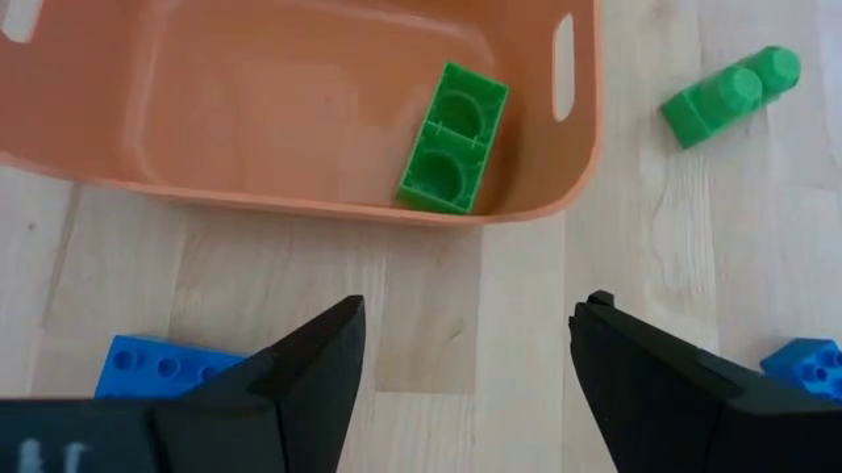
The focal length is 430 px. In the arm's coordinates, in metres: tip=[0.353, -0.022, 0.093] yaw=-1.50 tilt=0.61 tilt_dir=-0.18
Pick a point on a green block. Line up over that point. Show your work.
Green block: at (453, 138)
Spot straight below the gripper: (408, 323)
Gap right in the image ≈ 0.012 m
Gap up in the image ≈ 0.076 m
Image right, in the arm's axes = (cos(yaw), sin(yaw)) = (cos(-1.50), sin(-1.50)) = (0.071, -0.997)
Image up, in the arm's axes = (-sin(yaw), cos(yaw)) = (0.997, 0.071)
Move = gap right × image right + gap up × image up = 0.012 × (0.071, -0.997) + 0.076 × (0.997, 0.071) = (0.077, -0.007) m
New position = tip + move = (0.353, -0.022) + (0.077, -0.007) = (0.430, -0.029) m
Distance to move = √(0.077² + (-0.007)²) = 0.077 m
Lined up already (within 0.02 m)? 0.077 ≥ 0.02, so no
